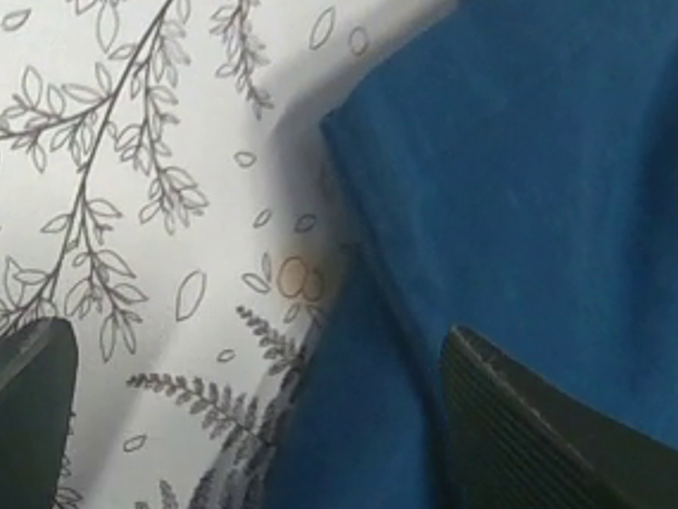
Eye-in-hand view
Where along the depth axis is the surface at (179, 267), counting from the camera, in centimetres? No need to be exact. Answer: about 18 cm
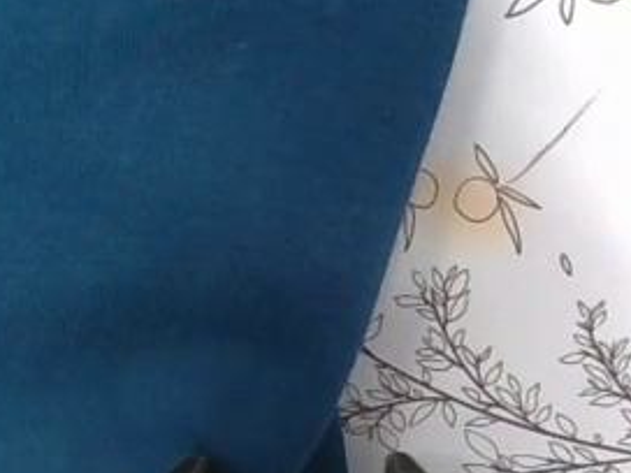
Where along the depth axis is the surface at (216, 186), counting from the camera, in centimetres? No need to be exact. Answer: about 14 cm
